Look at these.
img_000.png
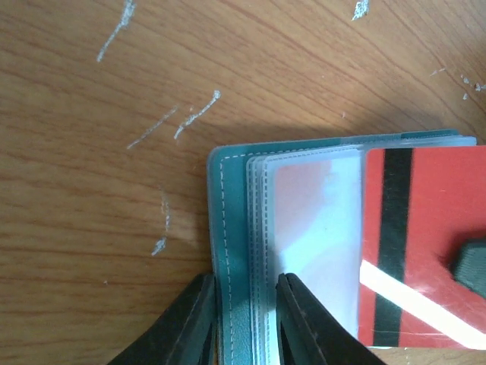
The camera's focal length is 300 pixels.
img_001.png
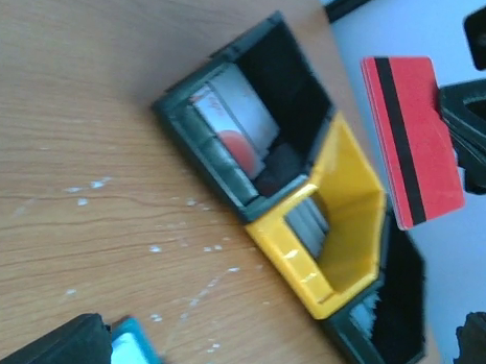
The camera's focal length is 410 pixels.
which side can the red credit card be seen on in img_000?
right
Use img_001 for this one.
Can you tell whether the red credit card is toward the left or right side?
right
